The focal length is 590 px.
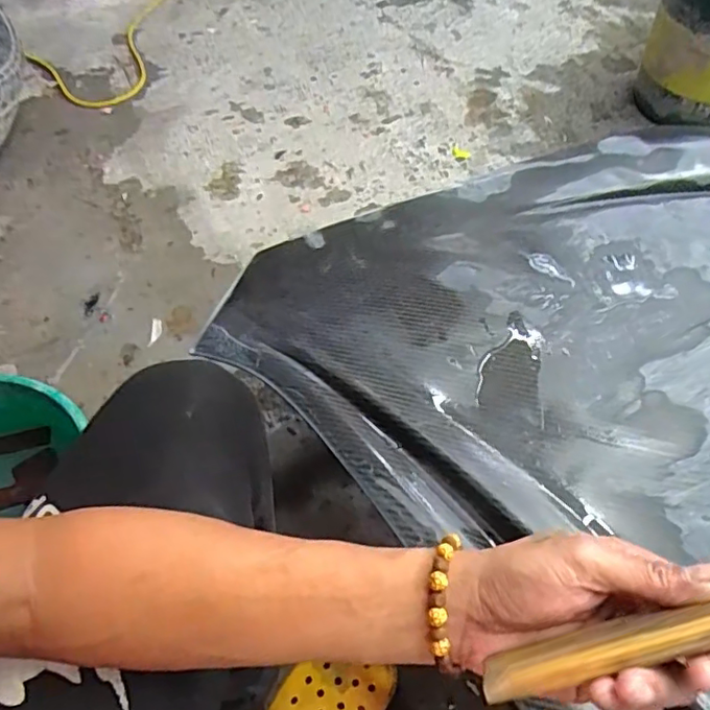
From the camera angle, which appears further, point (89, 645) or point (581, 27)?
point (581, 27)

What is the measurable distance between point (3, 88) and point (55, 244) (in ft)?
0.939

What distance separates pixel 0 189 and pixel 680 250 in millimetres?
1224

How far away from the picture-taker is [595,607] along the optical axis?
297 millimetres

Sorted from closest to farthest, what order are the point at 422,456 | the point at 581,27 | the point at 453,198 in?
the point at 422,456
the point at 453,198
the point at 581,27

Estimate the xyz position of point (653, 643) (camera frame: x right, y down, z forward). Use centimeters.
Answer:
(13.1, 12.7, 25.3)

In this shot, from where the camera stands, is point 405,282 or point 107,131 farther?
point 107,131

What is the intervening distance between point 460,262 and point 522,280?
6.8cm

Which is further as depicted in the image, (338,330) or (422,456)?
(338,330)

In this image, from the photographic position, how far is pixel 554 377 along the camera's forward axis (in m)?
0.531

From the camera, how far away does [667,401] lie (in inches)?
19.84

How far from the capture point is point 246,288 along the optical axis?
647 mm

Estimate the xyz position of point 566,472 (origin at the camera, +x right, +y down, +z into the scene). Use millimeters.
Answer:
(175, 96, 477)

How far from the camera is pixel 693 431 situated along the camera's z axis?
19.04 inches

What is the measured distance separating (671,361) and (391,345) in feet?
0.851

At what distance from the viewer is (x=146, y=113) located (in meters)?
1.343

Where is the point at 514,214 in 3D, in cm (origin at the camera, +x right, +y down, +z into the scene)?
(18.3, -16.0, 66.2)

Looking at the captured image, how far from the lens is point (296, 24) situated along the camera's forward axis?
1.521 meters

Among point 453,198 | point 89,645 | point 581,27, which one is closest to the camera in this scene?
point 89,645

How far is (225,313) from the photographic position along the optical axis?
624 mm

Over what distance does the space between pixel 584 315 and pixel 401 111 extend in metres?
0.892

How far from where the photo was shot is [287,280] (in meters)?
0.644

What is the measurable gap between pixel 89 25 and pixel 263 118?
2.022ft
